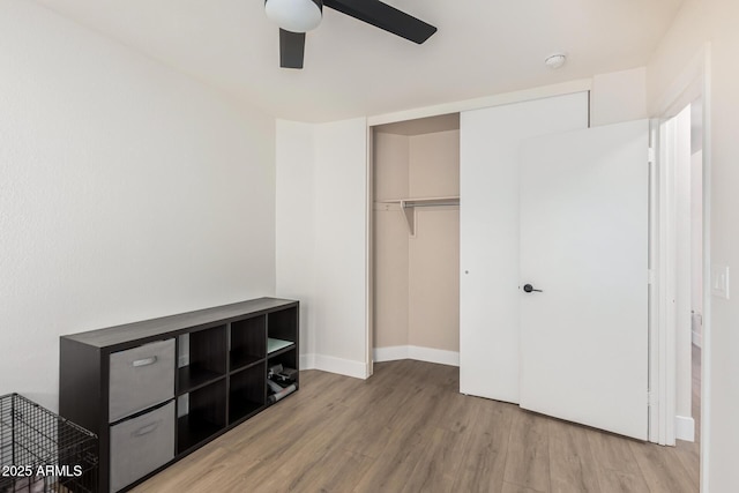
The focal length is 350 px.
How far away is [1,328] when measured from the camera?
63.2 inches

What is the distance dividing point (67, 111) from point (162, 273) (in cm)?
102

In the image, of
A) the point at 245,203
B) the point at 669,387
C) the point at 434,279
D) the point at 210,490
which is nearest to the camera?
the point at 210,490

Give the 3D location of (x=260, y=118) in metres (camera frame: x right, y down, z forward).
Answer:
(-0.98, -1.15, 3.13)

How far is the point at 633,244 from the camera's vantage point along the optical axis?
220 centimetres

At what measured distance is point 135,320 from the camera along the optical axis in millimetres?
2139

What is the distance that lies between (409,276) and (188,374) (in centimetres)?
230

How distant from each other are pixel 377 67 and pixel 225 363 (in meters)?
2.20

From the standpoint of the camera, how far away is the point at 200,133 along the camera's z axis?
2.57 meters

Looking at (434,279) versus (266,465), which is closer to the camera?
(266,465)

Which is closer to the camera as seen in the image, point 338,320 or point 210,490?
point 210,490

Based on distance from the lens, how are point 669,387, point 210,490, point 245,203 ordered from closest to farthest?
point 210,490 → point 669,387 → point 245,203

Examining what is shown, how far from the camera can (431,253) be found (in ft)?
12.2

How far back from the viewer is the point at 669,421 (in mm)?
2133

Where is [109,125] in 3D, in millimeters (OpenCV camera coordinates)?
(-1501, -699, 2018)

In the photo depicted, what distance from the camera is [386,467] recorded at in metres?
1.95

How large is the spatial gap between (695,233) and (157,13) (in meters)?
5.31

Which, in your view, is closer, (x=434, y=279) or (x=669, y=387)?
(x=669, y=387)

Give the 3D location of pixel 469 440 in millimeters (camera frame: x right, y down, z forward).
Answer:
(630, 1224, 2209)

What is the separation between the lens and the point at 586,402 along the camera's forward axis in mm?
2326

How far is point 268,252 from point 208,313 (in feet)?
3.03

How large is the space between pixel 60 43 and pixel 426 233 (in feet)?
10.1

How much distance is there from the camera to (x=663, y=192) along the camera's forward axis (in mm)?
2143
